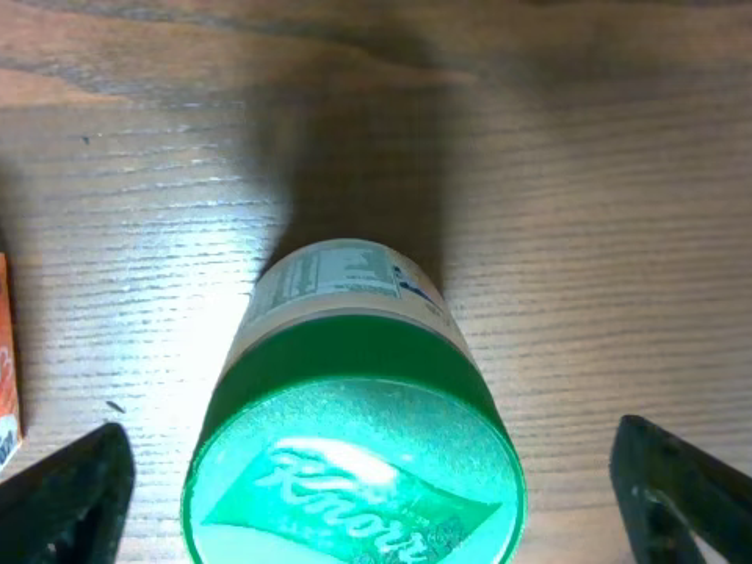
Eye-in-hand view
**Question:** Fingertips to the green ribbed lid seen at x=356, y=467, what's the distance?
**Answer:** 0.4 cm

